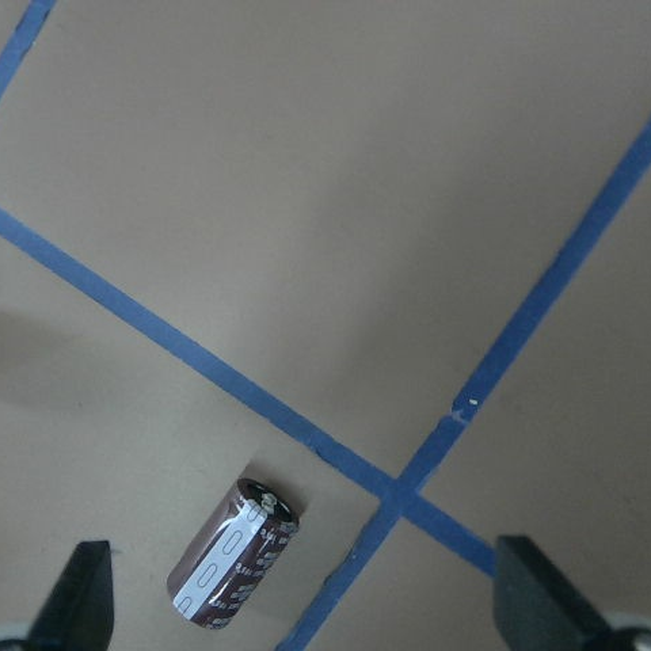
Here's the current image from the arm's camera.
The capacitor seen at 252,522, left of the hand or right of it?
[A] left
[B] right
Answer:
[A]
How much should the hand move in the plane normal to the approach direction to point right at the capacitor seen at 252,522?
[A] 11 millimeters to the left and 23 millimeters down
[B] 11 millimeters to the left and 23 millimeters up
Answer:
[A]
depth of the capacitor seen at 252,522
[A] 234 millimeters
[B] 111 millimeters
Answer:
[A]
